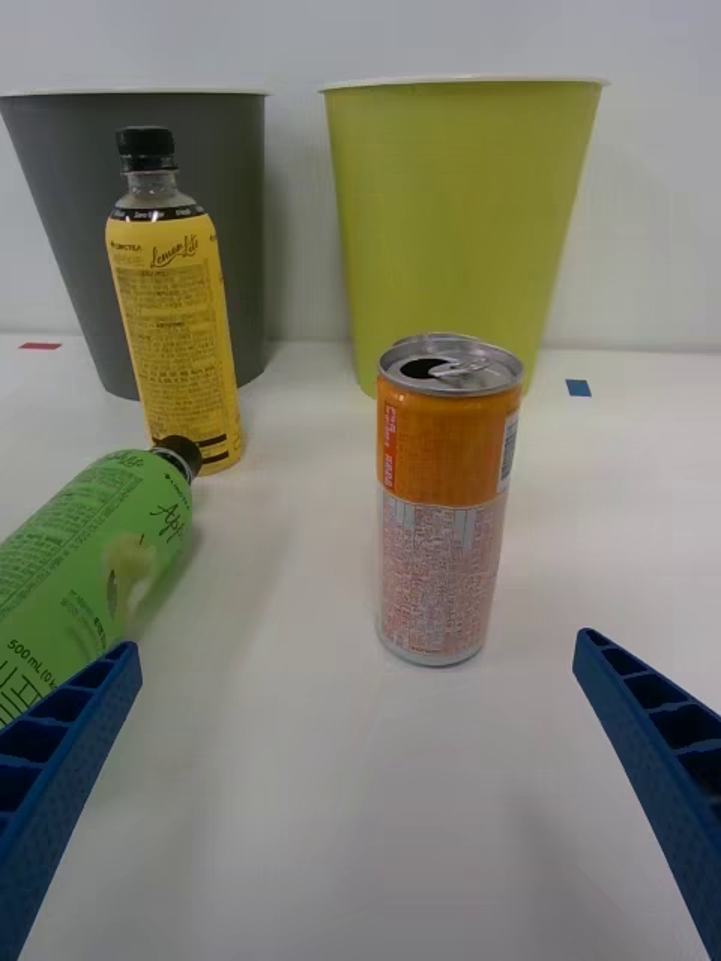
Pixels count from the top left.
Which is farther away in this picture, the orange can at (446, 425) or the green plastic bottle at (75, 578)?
the green plastic bottle
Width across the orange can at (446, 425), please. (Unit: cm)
4.7 centimetres
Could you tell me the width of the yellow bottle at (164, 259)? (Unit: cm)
6.1 centimetres
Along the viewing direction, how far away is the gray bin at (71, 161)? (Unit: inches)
15.7 inches
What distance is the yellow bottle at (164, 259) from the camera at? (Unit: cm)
32.6 centimetres
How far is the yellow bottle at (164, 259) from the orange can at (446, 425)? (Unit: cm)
21.7 centimetres
